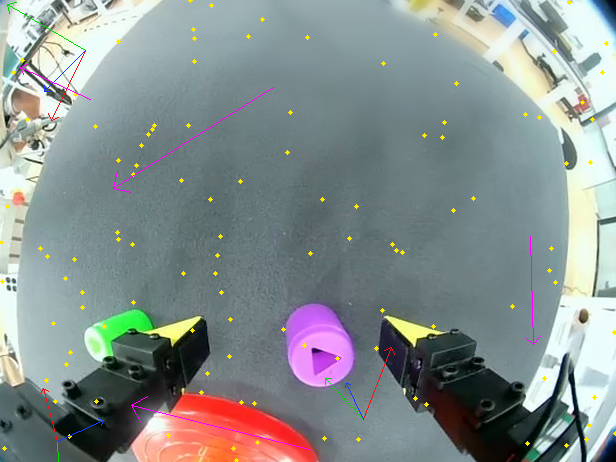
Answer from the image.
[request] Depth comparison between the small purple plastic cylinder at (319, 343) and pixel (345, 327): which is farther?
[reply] pixel (345, 327)
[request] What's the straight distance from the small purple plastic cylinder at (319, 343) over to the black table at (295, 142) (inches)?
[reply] around 5 inches
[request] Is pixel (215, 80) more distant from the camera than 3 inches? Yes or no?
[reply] yes
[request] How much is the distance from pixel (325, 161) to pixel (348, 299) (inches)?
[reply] around 4 inches
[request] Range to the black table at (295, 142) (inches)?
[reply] around 6 inches
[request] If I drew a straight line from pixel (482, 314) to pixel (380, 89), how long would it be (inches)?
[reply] around 8 inches
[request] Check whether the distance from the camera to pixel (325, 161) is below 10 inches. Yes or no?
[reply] yes
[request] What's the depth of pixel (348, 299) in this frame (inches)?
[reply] around 6 inches
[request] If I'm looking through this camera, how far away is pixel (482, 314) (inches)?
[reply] around 6 inches
